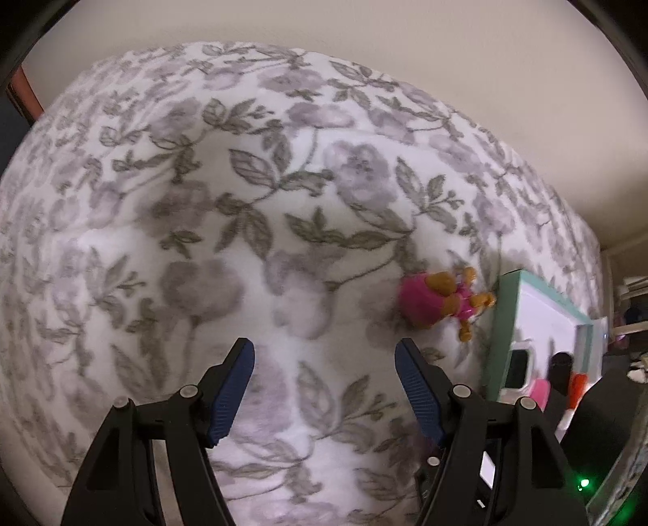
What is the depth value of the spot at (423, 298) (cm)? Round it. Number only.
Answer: 15
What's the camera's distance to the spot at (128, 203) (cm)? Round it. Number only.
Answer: 17
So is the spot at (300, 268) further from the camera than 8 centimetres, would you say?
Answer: yes
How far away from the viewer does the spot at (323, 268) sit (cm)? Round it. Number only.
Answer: 18
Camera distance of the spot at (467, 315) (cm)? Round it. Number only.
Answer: 16
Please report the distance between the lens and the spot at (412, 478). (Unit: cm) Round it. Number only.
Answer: 15
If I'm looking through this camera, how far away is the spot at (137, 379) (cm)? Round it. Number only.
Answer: 14
